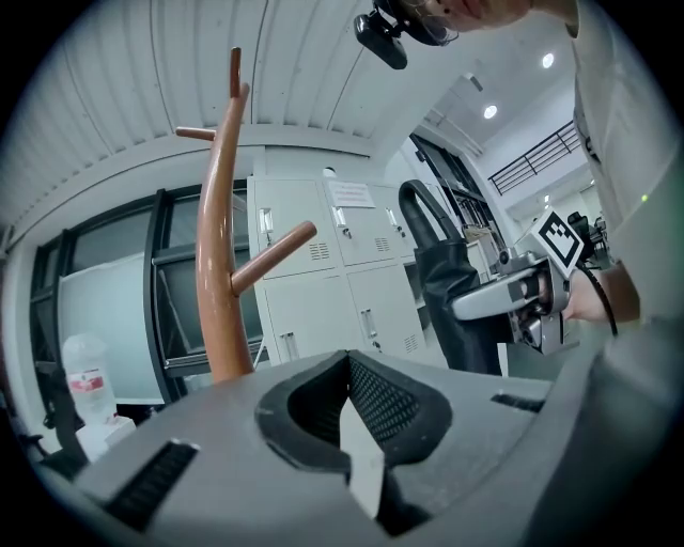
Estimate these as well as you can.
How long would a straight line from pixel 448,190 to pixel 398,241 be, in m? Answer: 3.219 m
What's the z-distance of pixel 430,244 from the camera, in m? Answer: 0.170 m
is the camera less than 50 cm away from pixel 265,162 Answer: no
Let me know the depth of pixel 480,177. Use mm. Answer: 3828 mm
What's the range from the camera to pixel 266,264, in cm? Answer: 12.4 cm
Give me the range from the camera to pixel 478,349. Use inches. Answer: 5.3 in
